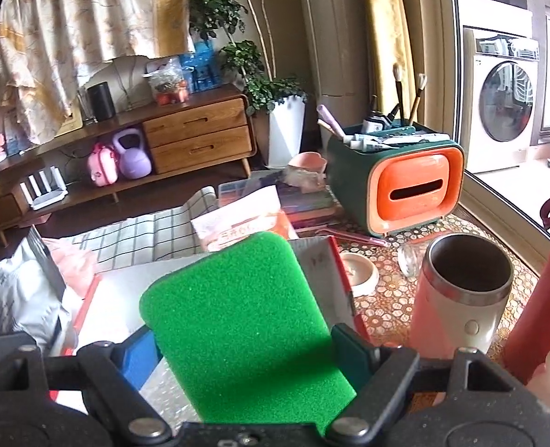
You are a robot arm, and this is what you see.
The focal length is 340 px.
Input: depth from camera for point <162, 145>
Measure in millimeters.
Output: 1625 mm.
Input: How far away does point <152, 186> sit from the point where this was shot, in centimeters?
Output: 193.3 cm.
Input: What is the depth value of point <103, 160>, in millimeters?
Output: 1601 mm.
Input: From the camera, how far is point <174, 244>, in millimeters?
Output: 573 mm.
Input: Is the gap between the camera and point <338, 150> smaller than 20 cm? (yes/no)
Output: No.
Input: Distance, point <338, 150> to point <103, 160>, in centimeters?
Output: 147.3 cm.
